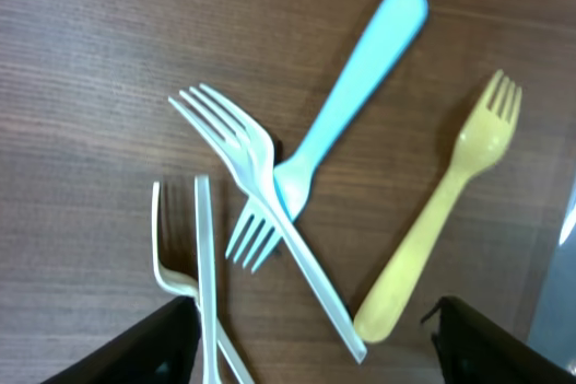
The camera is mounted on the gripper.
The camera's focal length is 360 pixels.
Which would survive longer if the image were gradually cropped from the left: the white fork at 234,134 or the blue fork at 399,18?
The blue fork.
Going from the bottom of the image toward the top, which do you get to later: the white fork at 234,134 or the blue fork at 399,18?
The blue fork.
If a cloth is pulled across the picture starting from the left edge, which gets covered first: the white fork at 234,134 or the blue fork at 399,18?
The white fork.
